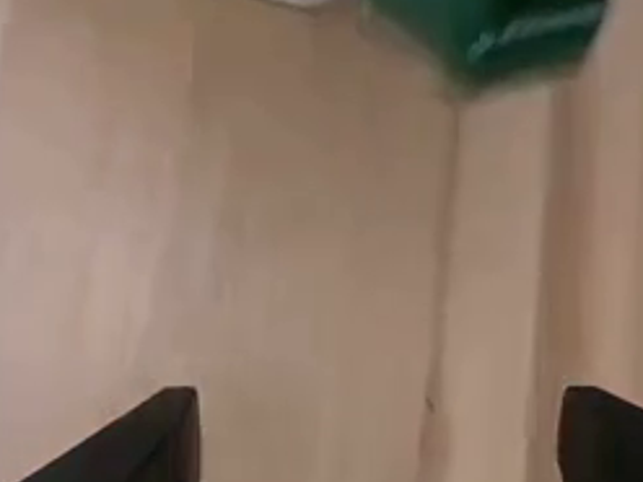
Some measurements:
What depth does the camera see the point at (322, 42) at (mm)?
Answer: The point at (322, 42) sits about 364 millimeters away.
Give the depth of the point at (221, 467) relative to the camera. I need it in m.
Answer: Roughly 0.323 meters from the viewpoint.
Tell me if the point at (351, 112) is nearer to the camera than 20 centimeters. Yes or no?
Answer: No
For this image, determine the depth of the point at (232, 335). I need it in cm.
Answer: About 33.3 centimeters from the camera.
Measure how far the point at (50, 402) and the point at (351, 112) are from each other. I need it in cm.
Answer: Just about 17.0 centimeters.
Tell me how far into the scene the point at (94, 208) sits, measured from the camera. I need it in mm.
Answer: About 328 millimeters from the camera.
